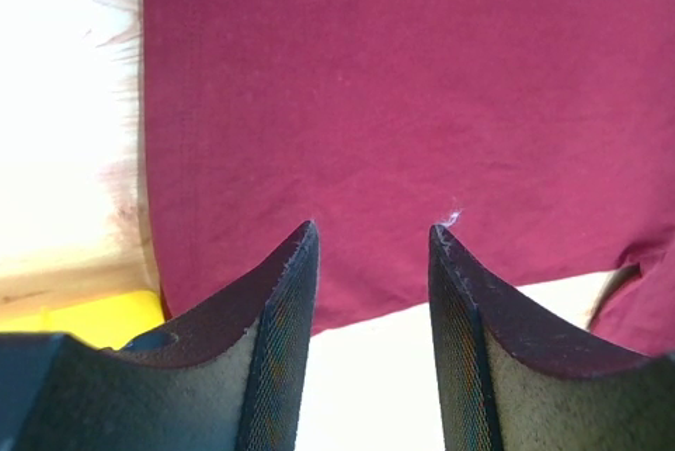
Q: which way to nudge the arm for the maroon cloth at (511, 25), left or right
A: right
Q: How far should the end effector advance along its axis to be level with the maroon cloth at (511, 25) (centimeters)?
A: 17.7 centimetres
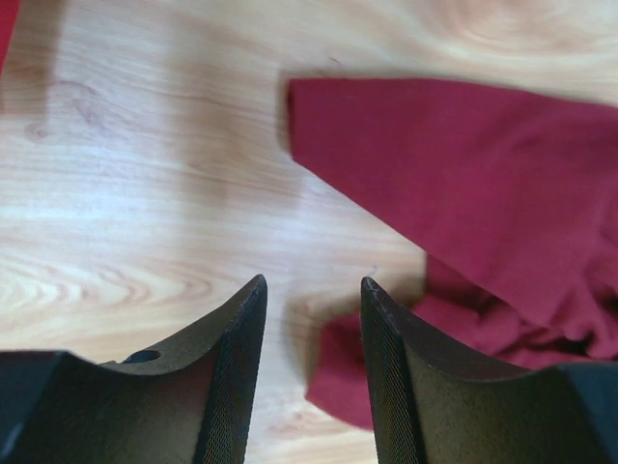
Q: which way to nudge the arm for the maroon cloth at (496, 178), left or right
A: right
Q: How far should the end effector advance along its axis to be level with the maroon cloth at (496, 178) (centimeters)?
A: 7.7 centimetres
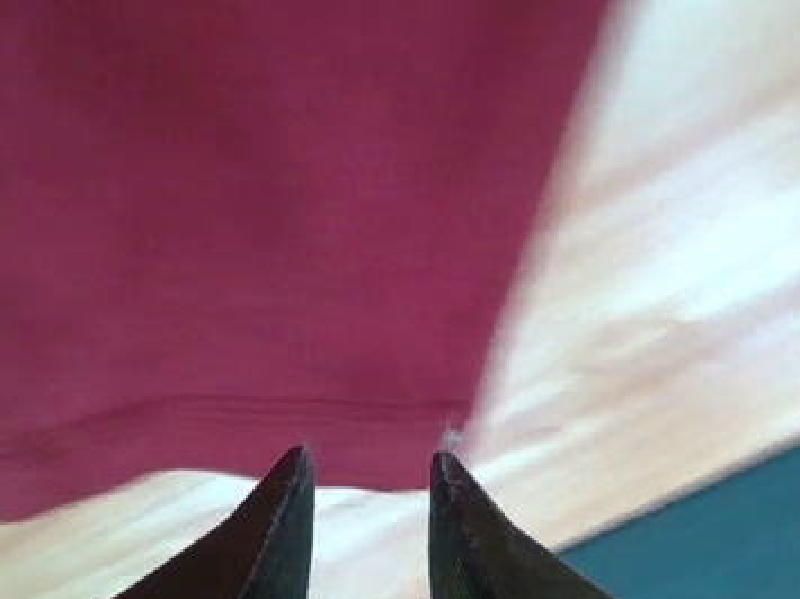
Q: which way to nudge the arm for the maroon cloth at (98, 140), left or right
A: left
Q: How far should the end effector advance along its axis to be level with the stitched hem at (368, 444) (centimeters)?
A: 5.2 centimetres
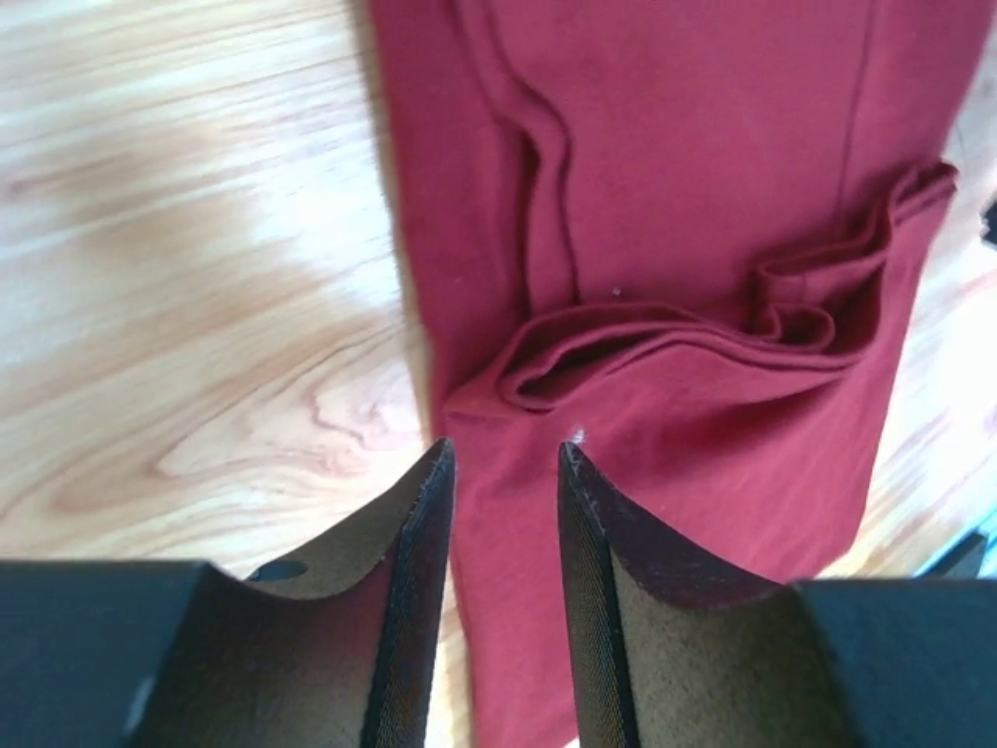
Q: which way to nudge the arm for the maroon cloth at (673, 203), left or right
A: right
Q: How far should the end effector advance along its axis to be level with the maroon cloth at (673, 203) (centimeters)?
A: 8.5 centimetres
